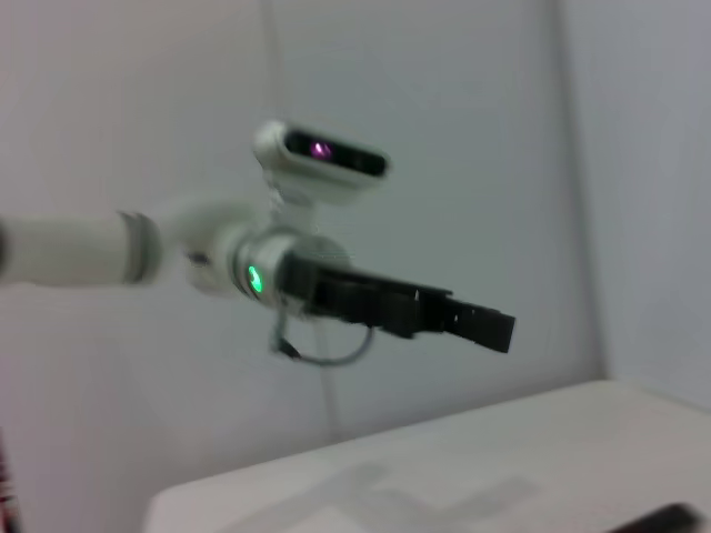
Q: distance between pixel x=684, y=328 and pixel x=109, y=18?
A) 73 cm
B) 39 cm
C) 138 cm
A) 73 cm
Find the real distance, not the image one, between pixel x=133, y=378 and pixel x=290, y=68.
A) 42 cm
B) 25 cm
A) 42 cm
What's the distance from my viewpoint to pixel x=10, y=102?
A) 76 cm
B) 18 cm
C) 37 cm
A) 76 cm
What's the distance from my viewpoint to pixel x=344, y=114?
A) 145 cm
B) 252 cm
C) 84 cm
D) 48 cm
C) 84 cm
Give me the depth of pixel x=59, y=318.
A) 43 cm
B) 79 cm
B) 79 cm
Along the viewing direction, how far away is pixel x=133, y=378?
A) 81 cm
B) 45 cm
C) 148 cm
A) 81 cm
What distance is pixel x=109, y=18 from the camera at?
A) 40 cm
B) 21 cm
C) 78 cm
C) 78 cm
